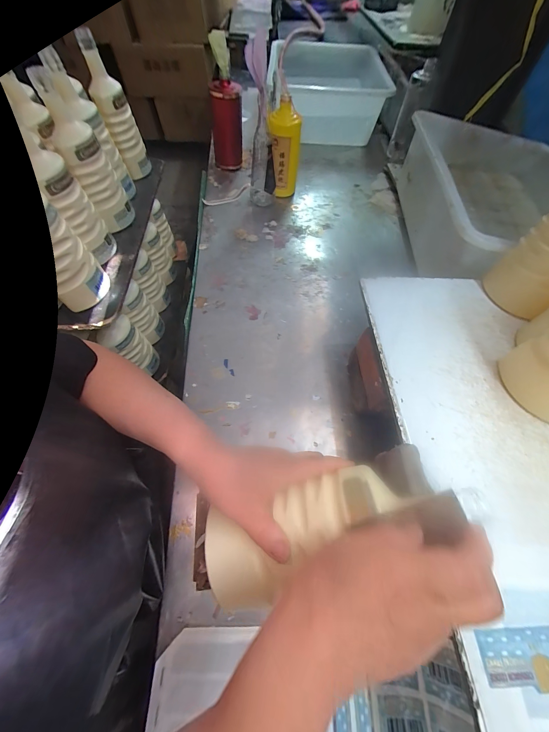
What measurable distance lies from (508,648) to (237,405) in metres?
0.38

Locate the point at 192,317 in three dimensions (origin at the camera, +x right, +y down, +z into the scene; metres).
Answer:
(-0.159, -0.094, 0.521)

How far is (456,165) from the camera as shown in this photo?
2.365ft

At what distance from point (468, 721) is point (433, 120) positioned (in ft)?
3.32

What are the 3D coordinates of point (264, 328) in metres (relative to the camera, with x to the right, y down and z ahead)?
(-0.020, -0.074, 0.528)

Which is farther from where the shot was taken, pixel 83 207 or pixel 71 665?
pixel 83 207

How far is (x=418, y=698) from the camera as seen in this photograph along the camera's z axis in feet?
0.95

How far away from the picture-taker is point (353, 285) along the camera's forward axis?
0.59 meters

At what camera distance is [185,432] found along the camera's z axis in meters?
0.28

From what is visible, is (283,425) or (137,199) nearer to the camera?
(283,425)

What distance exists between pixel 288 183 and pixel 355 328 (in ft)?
1.46

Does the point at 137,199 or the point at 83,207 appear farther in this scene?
the point at 137,199

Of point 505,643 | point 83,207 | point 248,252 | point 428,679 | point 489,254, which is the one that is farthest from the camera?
point 248,252

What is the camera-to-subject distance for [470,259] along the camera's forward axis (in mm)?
456

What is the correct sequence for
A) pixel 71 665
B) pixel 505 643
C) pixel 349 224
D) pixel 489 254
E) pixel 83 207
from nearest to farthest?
pixel 71 665, pixel 505 643, pixel 489 254, pixel 83 207, pixel 349 224

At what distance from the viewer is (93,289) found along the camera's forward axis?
1.602 feet

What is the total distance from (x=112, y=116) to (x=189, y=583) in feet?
2.76

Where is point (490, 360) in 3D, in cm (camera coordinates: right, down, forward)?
(30.2, -0.7, 37.6)

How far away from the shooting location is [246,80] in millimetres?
936

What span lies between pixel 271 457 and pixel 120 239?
59.5 cm

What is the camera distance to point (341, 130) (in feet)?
2.73

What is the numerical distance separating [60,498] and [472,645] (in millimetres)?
353

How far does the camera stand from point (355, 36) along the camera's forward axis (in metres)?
0.88
